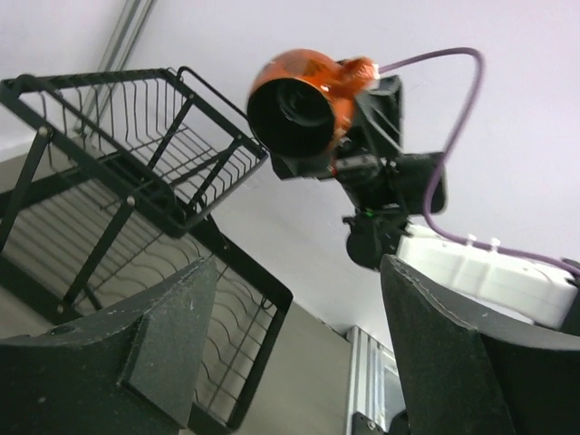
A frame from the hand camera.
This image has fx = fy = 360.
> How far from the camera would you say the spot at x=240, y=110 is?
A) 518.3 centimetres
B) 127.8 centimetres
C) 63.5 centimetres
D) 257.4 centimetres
C
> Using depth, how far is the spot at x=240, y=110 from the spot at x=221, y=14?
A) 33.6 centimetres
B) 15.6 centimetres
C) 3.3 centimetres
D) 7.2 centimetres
B
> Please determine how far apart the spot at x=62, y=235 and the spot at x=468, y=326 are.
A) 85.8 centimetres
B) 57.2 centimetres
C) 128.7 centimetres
B
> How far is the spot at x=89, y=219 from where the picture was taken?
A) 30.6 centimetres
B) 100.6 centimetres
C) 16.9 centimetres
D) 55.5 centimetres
D
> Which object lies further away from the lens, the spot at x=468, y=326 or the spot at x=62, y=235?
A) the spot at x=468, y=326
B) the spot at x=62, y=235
B
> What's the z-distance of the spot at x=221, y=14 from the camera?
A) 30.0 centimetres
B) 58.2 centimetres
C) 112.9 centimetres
B
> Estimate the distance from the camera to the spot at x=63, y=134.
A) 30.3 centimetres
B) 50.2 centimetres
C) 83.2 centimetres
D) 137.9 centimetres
A
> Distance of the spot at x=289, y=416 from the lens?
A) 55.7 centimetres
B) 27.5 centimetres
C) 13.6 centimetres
A
